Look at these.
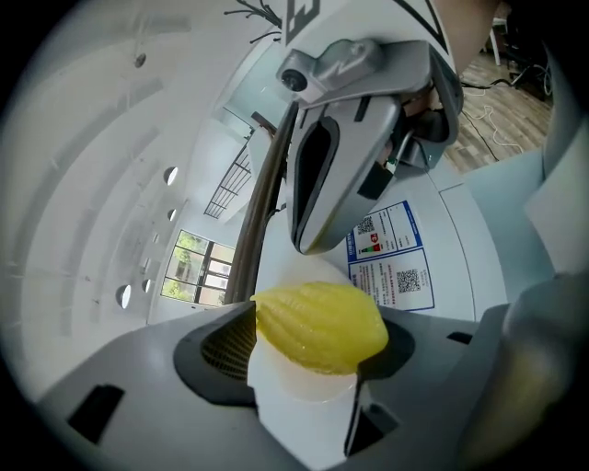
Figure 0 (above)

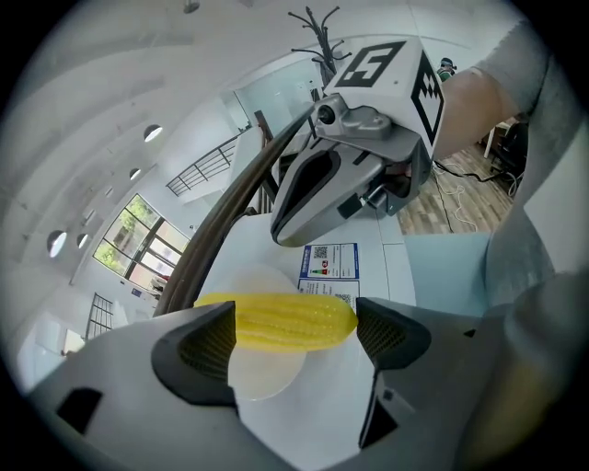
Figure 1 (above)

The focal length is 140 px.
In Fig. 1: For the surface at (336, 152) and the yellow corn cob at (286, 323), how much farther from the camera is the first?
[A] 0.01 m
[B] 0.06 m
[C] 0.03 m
[C] 0.03 m
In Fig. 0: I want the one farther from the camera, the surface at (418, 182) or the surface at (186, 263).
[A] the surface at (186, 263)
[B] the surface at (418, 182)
[A] the surface at (186, 263)
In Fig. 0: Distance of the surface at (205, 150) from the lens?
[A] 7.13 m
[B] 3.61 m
[B] 3.61 m
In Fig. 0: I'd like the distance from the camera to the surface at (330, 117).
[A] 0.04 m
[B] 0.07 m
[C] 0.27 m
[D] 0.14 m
[B] 0.07 m
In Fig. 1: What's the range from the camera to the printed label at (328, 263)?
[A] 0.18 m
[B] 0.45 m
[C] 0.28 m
[A] 0.18 m
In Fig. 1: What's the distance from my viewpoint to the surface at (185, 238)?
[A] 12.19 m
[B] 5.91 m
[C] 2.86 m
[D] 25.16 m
[B] 5.91 m
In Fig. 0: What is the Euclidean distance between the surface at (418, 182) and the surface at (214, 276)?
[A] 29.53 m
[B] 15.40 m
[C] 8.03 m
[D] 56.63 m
[C] 8.03 m
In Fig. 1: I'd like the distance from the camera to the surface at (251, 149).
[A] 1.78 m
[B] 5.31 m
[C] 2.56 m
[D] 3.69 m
[C] 2.56 m
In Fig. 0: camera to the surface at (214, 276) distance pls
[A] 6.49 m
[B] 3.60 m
[A] 6.49 m
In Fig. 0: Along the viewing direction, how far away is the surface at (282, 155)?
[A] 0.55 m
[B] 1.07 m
[A] 0.55 m
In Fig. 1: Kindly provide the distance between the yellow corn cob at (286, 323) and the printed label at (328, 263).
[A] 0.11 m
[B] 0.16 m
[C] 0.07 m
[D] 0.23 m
[A] 0.11 m
